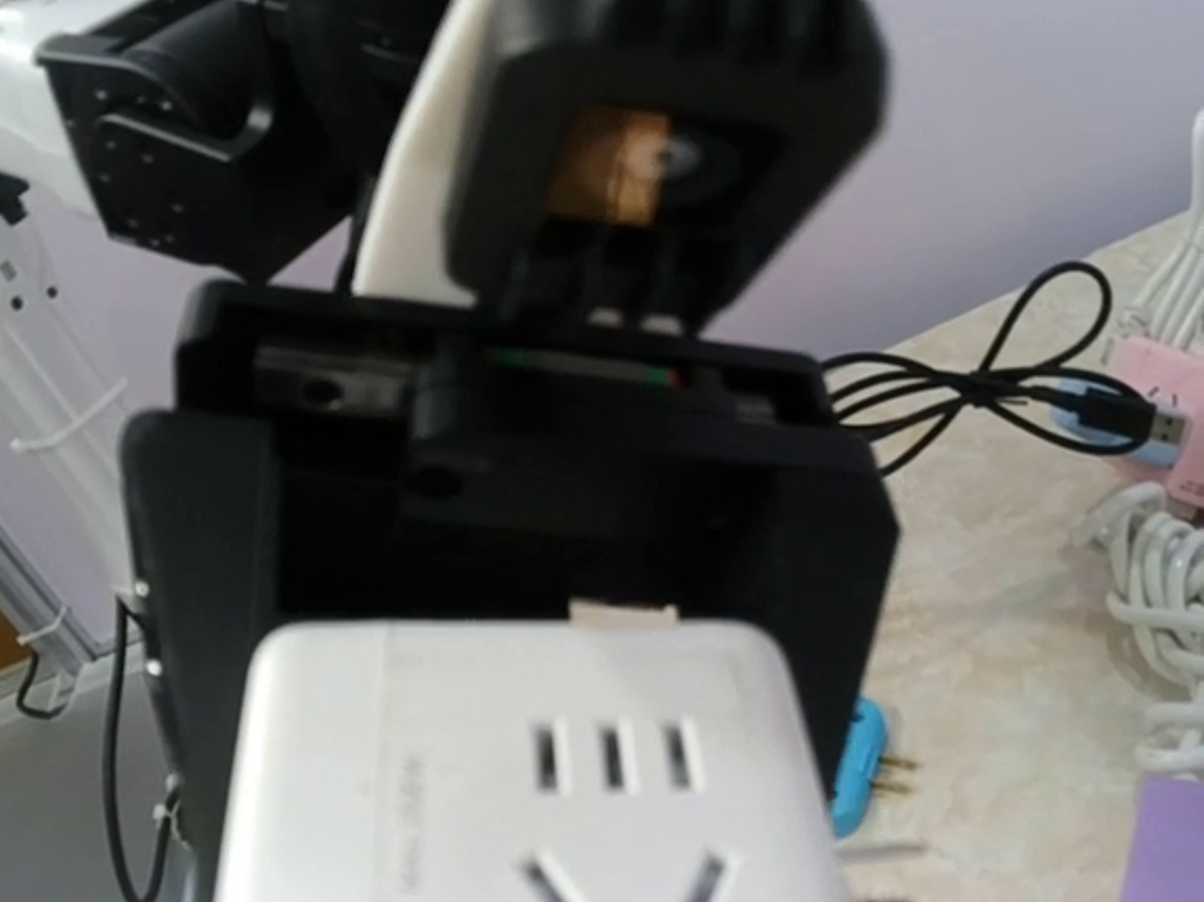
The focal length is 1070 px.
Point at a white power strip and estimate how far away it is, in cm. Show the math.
Position in the image: (428, 766)
Edges: (235, 765), (812, 765)
Apparent size = 812 - 235 = 577 px
Actual size: about 5.6 cm
Distance = focal length * actual size / apparent size = 1070 * 5.6 / 577 = 10.4 cm
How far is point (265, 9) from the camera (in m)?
0.218
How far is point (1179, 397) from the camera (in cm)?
41.8
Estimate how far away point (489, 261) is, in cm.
11.5
